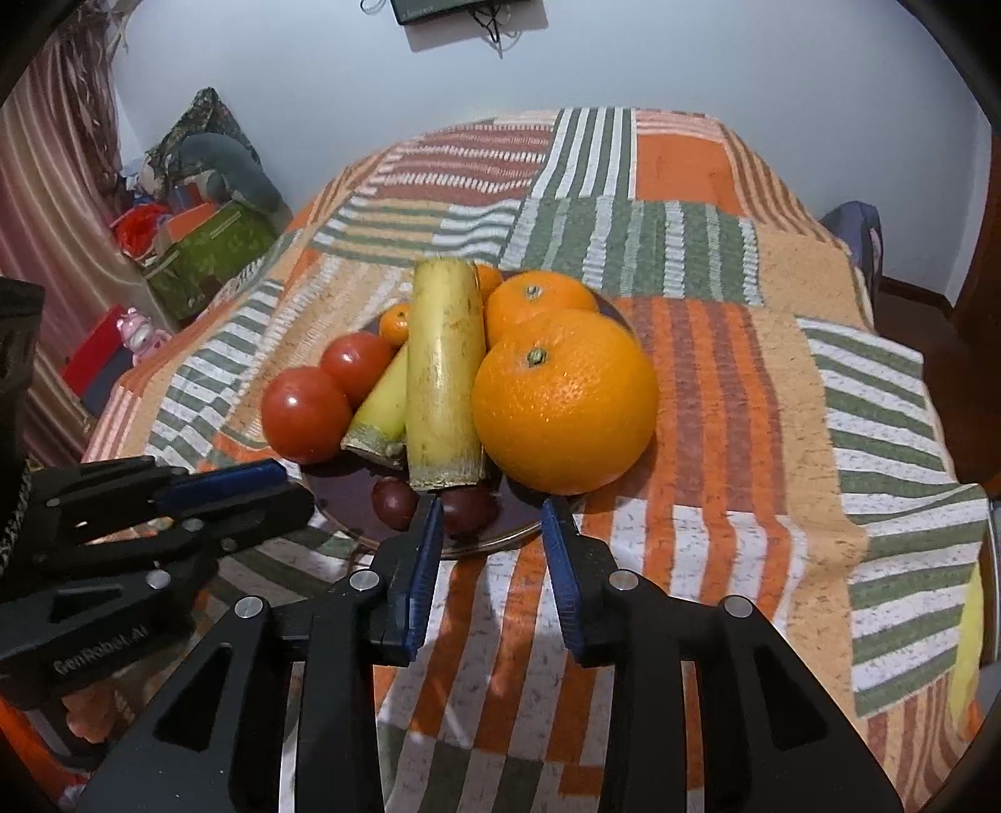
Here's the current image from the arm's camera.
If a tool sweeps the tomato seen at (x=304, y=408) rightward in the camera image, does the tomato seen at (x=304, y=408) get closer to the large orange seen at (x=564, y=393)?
Yes.
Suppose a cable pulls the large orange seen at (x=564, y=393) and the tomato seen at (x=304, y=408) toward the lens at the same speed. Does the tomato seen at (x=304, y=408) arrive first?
No.
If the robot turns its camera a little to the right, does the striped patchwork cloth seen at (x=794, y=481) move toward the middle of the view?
Yes.
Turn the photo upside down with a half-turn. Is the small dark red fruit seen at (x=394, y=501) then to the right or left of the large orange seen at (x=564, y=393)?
Right.
